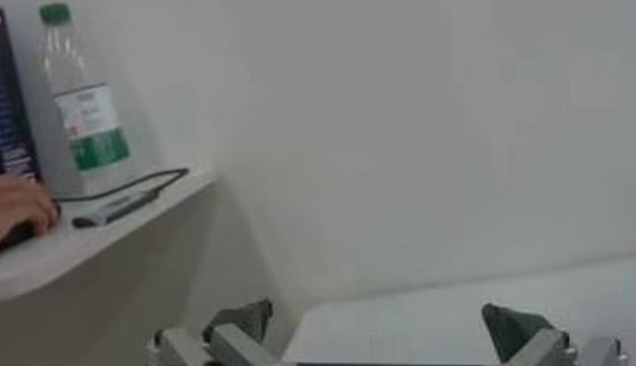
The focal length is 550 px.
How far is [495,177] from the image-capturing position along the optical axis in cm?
64.4

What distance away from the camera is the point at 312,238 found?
728mm

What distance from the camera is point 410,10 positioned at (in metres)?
0.626

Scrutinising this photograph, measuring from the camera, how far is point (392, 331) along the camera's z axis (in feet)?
1.991

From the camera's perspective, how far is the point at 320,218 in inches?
28.23

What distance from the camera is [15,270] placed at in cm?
44.7

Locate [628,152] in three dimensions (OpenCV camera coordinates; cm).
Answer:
(35.5, -3.5, 59.9)

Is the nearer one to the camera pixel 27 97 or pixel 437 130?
pixel 437 130

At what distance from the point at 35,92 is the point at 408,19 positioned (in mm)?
524

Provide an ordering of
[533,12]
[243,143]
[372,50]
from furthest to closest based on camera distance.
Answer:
[243,143], [372,50], [533,12]

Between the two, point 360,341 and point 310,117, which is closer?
point 360,341

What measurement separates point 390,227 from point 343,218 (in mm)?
61

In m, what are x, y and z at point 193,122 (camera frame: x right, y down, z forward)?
(-0.161, -0.080, 0.732)

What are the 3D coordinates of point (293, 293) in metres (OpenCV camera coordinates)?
(-0.032, 0.151, 0.754)

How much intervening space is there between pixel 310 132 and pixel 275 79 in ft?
0.259

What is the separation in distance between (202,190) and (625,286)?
20.92 inches

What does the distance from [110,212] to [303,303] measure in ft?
1.013

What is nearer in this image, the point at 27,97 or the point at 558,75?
the point at 558,75

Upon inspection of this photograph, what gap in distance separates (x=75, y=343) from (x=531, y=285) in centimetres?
68.9

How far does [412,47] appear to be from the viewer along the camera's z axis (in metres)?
0.635

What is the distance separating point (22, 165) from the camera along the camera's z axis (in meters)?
0.781

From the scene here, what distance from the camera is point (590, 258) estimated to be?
0.635 meters

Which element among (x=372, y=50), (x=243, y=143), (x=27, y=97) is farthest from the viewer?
(x=27, y=97)
